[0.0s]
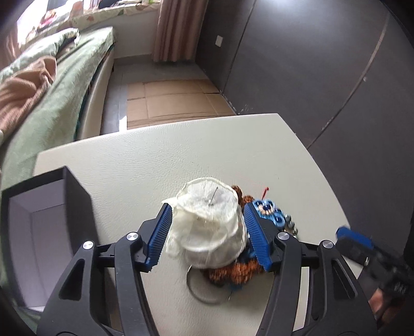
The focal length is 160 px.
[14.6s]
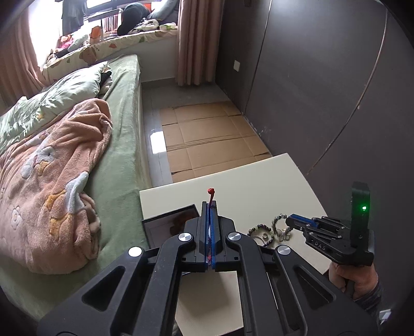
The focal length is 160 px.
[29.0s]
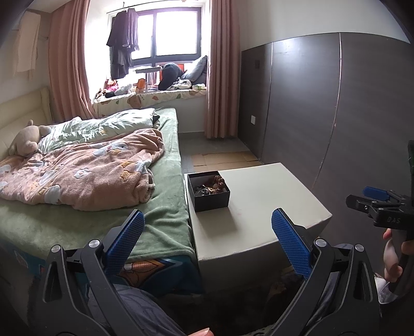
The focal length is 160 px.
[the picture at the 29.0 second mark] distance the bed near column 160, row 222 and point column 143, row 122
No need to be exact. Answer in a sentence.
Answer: The vector from the bed near column 160, row 222 to point column 143, row 122 has a length of 783 mm.
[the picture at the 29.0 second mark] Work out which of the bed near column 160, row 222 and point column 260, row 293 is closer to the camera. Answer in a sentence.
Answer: Checking the bed near column 160, row 222 against point column 260, row 293, the one with less depth is the bed near column 160, row 222.
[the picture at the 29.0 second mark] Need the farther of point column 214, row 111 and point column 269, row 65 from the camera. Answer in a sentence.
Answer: Of the pair point column 214, row 111 and point column 269, row 65, the one farther out is point column 214, row 111.
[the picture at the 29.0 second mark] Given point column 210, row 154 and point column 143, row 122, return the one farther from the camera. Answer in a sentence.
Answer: Of point column 210, row 154 and point column 143, row 122, the one sitting further away is point column 210, row 154.
